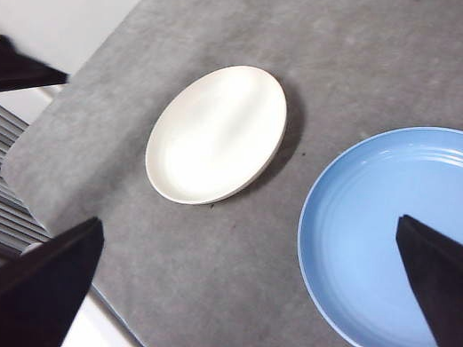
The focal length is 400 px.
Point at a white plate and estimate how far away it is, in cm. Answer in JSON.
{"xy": [216, 134], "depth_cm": 51.6}
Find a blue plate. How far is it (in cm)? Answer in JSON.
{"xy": [438, 196], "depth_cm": 34.9}
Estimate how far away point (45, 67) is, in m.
0.332
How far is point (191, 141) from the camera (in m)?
0.529
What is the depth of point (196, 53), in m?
0.642
